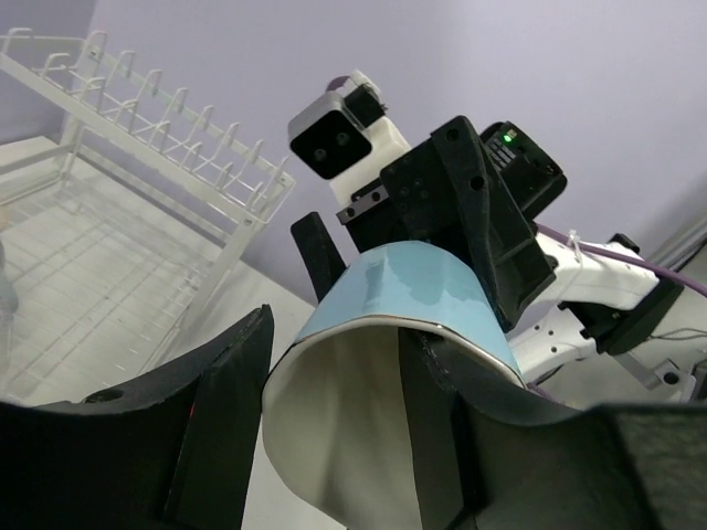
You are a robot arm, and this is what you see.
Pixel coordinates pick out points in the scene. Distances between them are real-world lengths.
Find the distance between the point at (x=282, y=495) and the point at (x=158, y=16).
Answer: 0.715 m.
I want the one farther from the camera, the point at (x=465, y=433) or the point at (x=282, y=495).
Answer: The point at (x=282, y=495).
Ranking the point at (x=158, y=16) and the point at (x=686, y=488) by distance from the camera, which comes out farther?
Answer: The point at (x=158, y=16).
